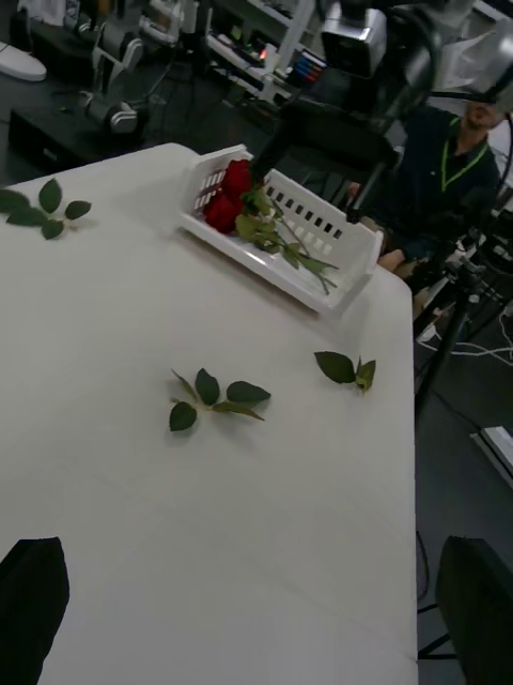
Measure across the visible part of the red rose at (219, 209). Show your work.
Physical span ≈ 6.4 cm
Edges: (207, 204), (236, 218)
Apparent span = √((236 − 207)² + (218 − 204)²) = 32 px
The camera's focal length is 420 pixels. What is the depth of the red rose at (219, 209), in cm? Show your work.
Distance from the camera = focal length × physical span / apparent span = 420 × 6.4 / 32 = 84.0 cm
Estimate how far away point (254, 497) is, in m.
0.438
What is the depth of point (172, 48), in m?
3.973
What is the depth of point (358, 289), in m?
0.710
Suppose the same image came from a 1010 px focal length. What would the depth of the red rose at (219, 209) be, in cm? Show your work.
Distance from the camera = focal length × physical span / apparent span = 1010 × 6.4 / 32 = 202.0 cm
